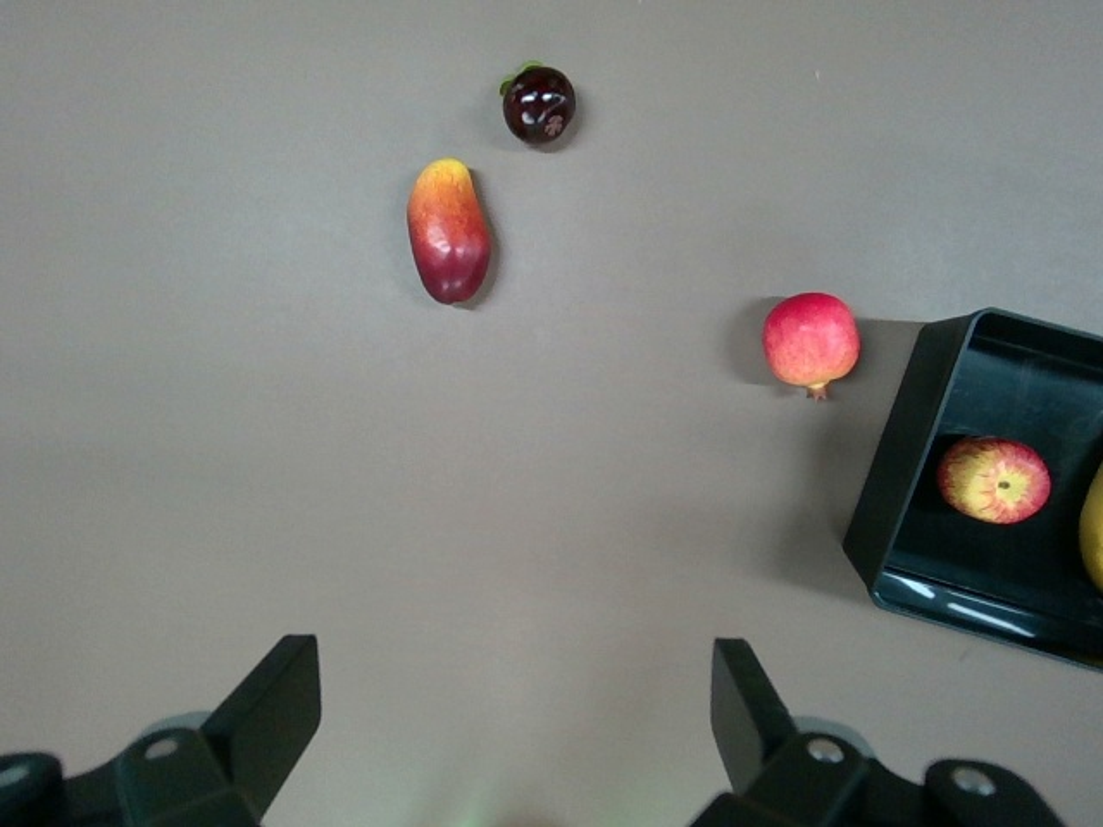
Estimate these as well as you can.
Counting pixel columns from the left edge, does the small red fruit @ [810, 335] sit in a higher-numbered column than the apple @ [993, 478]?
no
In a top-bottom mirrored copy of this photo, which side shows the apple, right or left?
right
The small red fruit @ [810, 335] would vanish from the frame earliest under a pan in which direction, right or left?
left
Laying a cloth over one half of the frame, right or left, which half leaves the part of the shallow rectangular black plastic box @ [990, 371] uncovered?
left
